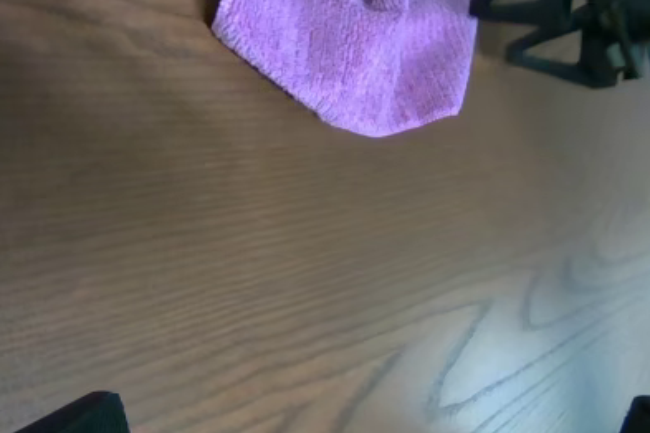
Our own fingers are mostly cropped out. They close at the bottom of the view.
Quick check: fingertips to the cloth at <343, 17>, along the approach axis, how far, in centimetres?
I'd say 27.8 centimetres.
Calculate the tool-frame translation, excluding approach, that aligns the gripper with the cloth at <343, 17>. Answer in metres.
You'd move 0.015 metres left and 0.047 metres up.
